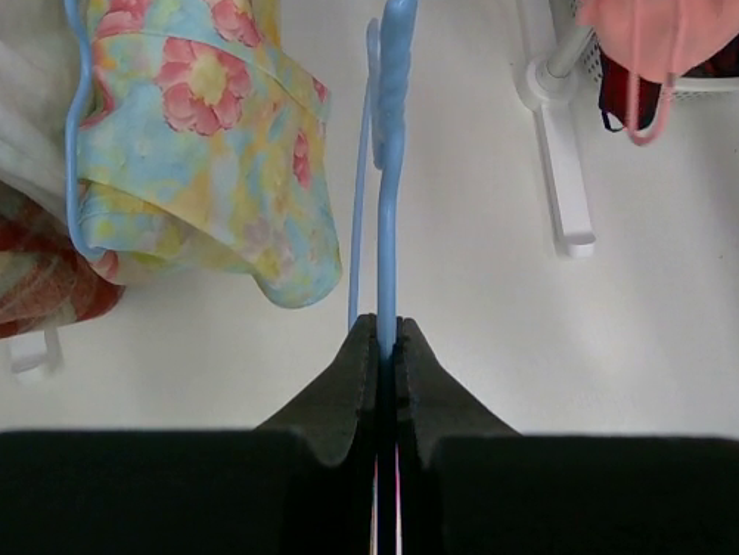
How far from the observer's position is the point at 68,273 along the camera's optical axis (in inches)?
13.23

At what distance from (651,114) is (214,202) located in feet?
1.196

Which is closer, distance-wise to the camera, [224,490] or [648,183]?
[224,490]

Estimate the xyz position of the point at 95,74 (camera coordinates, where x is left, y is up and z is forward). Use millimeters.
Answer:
(112, 83, 235)

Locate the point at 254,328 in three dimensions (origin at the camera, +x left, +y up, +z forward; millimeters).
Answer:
(105, -46, 536)

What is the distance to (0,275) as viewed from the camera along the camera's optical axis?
287 mm

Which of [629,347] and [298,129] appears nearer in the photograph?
[298,129]

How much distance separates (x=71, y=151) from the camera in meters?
0.228

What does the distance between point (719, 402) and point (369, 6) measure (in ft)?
1.761

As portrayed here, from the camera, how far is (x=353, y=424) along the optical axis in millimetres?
81

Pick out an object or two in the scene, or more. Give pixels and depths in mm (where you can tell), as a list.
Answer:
- pink hanger (645, 56)
- blue hanger (390, 117)
- floral garment (207, 117): 248 mm

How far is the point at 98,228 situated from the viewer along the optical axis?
9.02 inches

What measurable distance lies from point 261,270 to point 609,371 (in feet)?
1.291

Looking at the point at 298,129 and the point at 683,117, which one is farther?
the point at 683,117

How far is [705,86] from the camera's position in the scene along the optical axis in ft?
1.692

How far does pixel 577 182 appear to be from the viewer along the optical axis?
560mm

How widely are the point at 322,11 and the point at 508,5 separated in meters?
0.202

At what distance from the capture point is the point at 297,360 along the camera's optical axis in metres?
0.534
